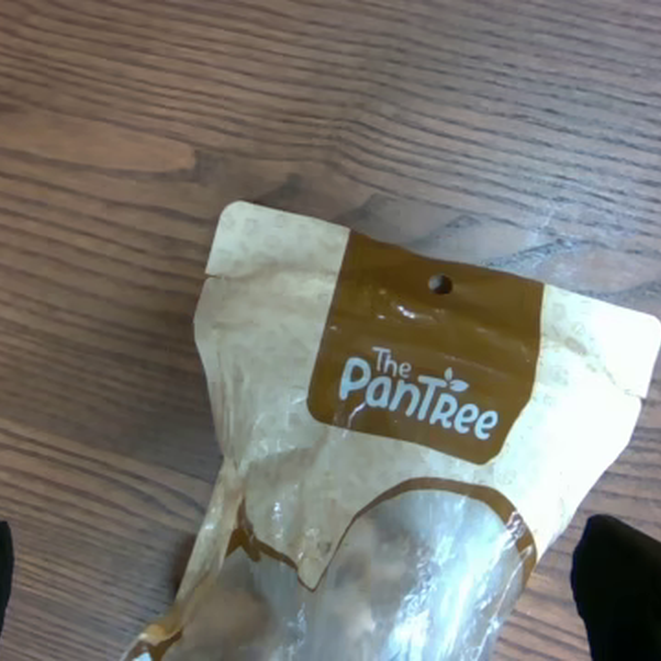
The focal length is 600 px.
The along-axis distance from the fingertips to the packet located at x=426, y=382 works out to 9 cm.
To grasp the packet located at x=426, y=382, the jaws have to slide right.
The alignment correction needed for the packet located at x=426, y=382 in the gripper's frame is 4 cm to the right and 2 cm down.
